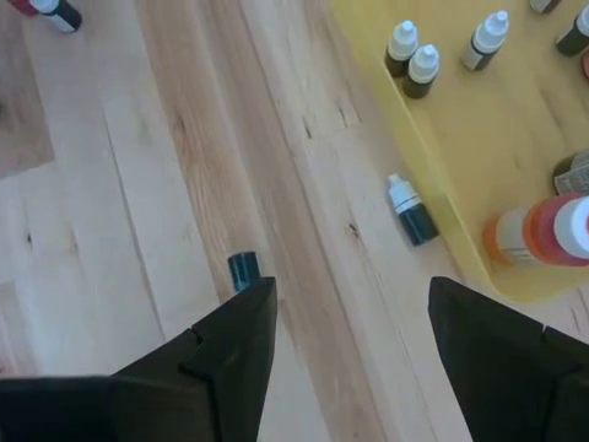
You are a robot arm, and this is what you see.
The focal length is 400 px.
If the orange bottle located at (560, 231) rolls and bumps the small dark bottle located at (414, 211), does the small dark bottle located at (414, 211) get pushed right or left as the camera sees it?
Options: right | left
left
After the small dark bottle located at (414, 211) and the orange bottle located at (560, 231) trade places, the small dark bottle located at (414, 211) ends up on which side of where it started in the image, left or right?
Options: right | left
right
